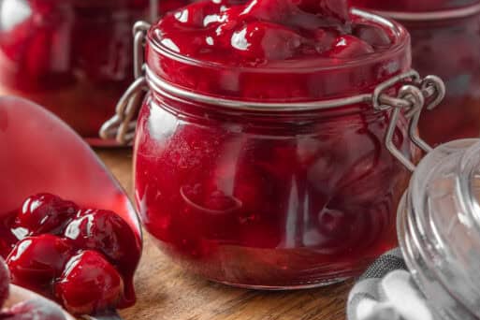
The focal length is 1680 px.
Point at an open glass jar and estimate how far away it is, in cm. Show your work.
Position in the image: (274, 156)
Endpoints: (134, 170), (423, 145)
Size in the image = sqrt((423 - 134)^2 + (170 - 145)^2) = 290 px
Real size ≈ 9.0 cm
Distance from the camera = focal length * real size / size in the image = 1680 * 9.0 / 290 = 52.1 cm
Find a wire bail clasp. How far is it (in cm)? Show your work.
Position in the image: (409, 109)
Endpoints: (399, 161), (415, 70)
Size in the image = sqrt((415 - 399)^2 + (161 - 70)^2) = 92 px
Real size ≈ 2.9 cm
Distance from the camera = focal length * real size / size in the image = 1680 * 2.9 / 92 = 53.0 cm
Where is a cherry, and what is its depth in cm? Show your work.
Position in the image: (106, 238)
Endpoints: (75, 217), (138, 260)
Size in the image = sqrt((138 - 75)^2 + (260 - 217)^2) = 76 px
Real size ≈ 2.4 cm
Distance from the camera = focal length * real size / size in the image = 1680 * 2.4 / 76 = 53.1 cm
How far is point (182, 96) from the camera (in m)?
0.522
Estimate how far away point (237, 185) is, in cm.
51.3
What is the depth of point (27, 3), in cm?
64.0
